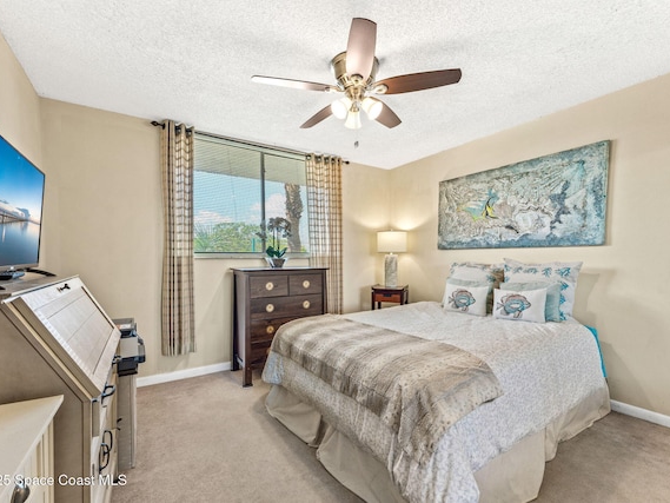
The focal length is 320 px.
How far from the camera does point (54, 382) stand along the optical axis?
991 mm

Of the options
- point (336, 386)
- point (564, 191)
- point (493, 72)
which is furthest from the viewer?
point (564, 191)

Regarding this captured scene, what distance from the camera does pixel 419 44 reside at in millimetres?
1911

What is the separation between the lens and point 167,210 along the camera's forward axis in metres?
3.09

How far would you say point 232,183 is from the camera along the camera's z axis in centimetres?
357

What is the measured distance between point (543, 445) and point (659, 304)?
4.93 ft

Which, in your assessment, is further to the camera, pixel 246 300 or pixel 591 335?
pixel 246 300

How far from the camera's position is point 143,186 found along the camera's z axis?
10.0ft

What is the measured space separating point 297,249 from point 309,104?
1.77 metres

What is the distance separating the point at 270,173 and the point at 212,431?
2.68 metres

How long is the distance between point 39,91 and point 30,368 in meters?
2.65

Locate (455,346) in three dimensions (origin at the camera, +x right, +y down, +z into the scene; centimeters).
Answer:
(68, 54, 178)

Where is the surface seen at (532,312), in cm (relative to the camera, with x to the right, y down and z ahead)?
(151, 47, 239)

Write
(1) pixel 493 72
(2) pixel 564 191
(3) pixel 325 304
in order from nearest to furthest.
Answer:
(1) pixel 493 72, (2) pixel 564 191, (3) pixel 325 304

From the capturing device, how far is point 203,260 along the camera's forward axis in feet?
10.9

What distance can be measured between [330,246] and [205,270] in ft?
4.90

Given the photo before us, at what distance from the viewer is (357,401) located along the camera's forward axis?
1614 millimetres

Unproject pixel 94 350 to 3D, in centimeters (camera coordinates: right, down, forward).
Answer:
(-96, 40, 131)

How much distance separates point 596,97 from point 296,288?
123 inches

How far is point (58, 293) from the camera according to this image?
4.42 feet

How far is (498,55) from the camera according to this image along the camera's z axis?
2.02m

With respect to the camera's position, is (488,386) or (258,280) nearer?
(488,386)
